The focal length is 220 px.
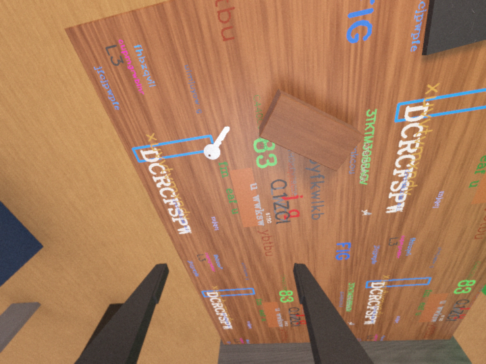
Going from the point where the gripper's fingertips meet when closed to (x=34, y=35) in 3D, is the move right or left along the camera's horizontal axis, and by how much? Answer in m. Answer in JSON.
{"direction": "left", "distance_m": 0.835}

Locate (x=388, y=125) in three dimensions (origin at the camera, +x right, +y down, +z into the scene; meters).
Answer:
(0.186, -0.072, 0.275)

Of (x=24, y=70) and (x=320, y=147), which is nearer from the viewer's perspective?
(x=320, y=147)

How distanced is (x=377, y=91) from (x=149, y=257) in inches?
66.31

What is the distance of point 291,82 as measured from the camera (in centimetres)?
25.5

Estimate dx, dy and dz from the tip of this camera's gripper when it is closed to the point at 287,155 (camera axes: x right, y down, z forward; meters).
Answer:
(0.071, -0.088, 0.177)

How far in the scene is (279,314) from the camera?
1.721 ft

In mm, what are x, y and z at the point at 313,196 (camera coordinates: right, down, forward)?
(111, 23, 339)

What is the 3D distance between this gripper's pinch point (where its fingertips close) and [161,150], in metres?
0.235

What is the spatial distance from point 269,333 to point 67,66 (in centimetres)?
127.1

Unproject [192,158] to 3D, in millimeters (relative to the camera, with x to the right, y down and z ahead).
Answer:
(-74, -34, 315)

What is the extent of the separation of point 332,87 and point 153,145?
0.246 metres

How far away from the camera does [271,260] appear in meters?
0.424

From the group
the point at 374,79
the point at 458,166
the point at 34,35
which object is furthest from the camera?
the point at 34,35

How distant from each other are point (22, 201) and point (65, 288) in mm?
936

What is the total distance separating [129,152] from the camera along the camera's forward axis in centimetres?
31.5

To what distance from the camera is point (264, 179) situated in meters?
0.327

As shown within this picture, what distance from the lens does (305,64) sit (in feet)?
0.804

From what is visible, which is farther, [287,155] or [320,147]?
[287,155]

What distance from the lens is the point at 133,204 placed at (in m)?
1.309

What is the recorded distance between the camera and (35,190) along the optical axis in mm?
1298

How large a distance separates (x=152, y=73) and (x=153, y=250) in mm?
1504

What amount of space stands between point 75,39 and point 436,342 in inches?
36.71

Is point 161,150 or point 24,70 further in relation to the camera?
point 24,70

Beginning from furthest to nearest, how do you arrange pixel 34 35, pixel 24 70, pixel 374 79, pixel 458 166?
pixel 24 70
pixel 34 35
pixel 458 166
pixel 374 79

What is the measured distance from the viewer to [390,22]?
0.221m
